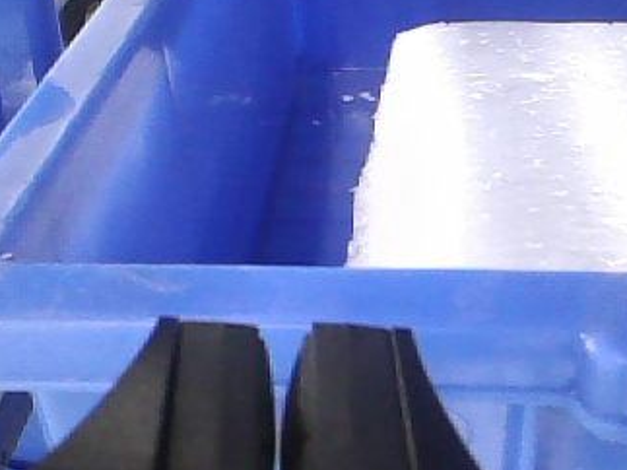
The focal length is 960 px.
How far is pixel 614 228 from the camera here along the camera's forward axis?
32.0 cm

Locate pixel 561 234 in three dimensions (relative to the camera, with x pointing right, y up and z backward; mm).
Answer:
(80, 1, -318)

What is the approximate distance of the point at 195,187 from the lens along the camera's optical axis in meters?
0.340

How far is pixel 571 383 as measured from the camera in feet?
0.445

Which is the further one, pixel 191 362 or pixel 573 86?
pixel 573 86

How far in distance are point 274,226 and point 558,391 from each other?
0.333m

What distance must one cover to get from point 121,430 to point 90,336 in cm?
4.8

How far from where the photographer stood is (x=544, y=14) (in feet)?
1.923

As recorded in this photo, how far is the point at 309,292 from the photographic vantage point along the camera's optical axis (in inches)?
5.12

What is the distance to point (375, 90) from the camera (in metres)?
0.590

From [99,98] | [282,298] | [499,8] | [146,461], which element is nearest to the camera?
[146,461]

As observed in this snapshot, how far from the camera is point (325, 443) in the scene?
90 mm

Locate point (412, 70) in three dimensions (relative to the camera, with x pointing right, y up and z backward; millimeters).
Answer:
(46, 77, -448)

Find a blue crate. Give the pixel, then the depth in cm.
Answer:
[325,154], 52.3 cm

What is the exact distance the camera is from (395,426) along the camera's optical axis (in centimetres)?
9.4

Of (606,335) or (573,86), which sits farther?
(573,86)

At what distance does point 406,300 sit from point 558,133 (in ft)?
0.888

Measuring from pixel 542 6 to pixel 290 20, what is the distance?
0.153 m
